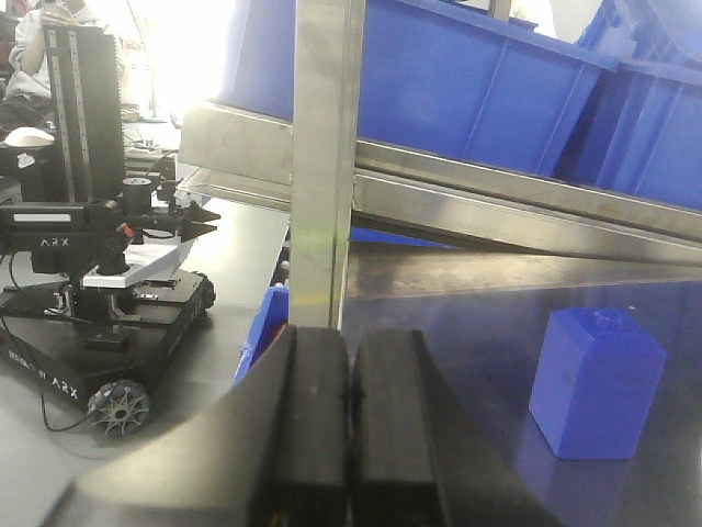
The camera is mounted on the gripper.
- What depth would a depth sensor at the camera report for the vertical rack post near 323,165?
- Looks like 544 millimeters.
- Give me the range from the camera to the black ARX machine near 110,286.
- 1242 millimeters or so.
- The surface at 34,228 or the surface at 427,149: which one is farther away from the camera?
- The surface at 34,228 is the farther one.
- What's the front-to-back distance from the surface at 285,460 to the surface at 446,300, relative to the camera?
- Close to 389 millimeters.
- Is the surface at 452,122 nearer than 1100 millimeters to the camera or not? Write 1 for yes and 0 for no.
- 1
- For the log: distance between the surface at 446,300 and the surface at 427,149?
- It's about 241 millimeters.
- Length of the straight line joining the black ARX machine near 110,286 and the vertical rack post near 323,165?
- approx 879 millimeters
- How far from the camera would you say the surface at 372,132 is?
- The camera is 639 millimeters from the surface at 372,132.
